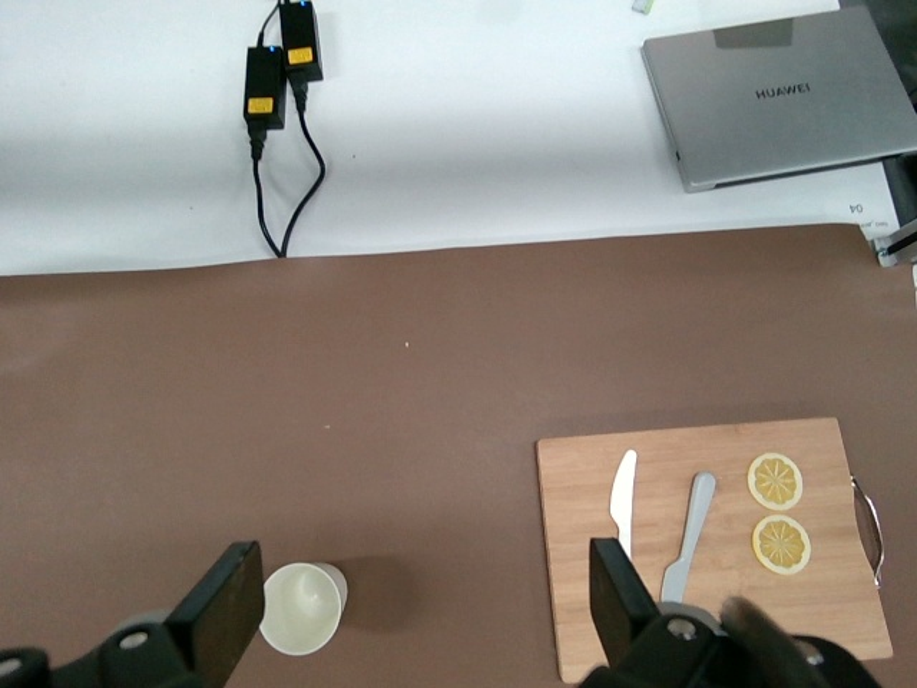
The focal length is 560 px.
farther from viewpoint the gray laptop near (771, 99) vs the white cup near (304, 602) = The gray laptop
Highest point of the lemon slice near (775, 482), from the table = 1.7 cm
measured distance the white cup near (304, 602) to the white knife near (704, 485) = 42.4 cm
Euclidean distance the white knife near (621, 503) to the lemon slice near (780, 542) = 16.5 cm
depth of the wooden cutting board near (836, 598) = 55.0 cm
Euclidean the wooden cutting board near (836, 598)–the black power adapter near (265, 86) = 87.9 cm
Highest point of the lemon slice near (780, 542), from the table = 1.6 cm
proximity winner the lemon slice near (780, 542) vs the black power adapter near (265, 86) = The lemon slice
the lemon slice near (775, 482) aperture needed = 5.6 cm
